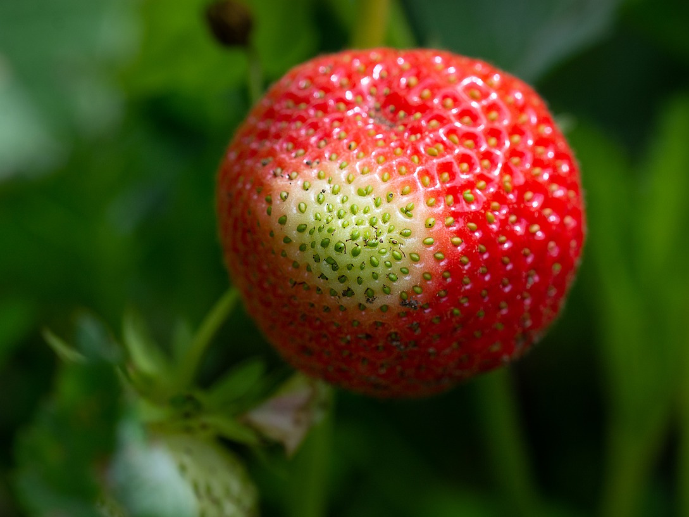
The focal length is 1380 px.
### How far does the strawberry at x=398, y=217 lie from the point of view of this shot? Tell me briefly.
11.8 centimetres.

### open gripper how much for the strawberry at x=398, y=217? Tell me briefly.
About 3.3 centimetres.

